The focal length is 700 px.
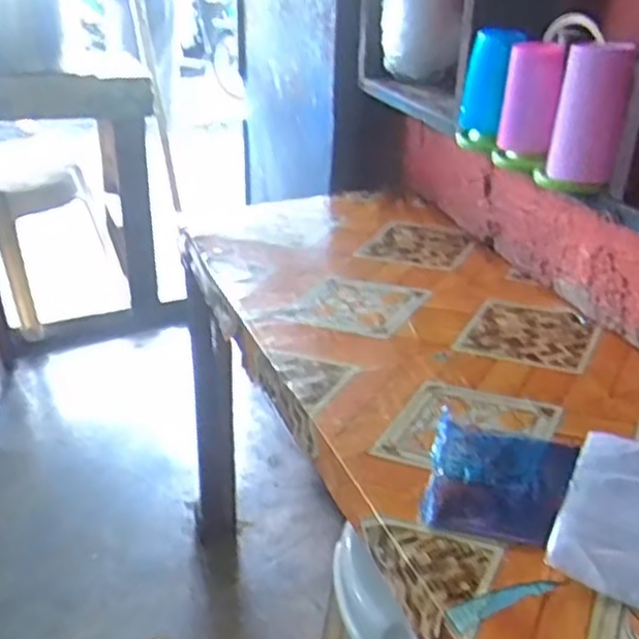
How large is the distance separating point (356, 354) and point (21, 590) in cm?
135.7

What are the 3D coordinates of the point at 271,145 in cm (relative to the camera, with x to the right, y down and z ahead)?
(-11.6, -42.0, 173.0)

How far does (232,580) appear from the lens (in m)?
1.302

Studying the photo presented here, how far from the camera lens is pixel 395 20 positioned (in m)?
1.118

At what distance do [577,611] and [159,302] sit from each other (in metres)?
1.852

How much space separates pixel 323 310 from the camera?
905 mm

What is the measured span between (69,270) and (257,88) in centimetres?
77.8

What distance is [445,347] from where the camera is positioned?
82.9cm

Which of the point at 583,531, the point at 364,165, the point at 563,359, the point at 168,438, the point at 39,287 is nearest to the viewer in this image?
the point at 583,531

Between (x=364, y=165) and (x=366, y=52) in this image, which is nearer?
(x=366, y=52)

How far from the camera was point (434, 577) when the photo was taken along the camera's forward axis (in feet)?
1.720

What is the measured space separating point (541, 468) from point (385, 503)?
0.501 ft

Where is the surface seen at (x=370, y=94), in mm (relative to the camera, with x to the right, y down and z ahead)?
(84, -369, 1180)

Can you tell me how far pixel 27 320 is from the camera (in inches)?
79.60

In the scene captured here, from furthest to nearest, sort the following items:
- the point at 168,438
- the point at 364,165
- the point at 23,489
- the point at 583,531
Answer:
1. the point at 168,438
2. the point at 23,489
3. the point at 364,165
4. the point at 583,531

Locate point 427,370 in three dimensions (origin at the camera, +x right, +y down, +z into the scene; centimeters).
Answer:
(12.0, 5.7, 78.1)

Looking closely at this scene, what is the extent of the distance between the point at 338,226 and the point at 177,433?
1.362 metres

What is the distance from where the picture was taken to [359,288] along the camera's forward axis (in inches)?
37.94

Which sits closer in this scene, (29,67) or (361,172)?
(361,172)

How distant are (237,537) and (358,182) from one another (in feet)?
2.278

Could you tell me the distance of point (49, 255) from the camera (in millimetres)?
2033

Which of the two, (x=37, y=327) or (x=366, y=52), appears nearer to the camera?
(x=366, y=52)

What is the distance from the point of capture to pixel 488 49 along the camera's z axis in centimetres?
83.2
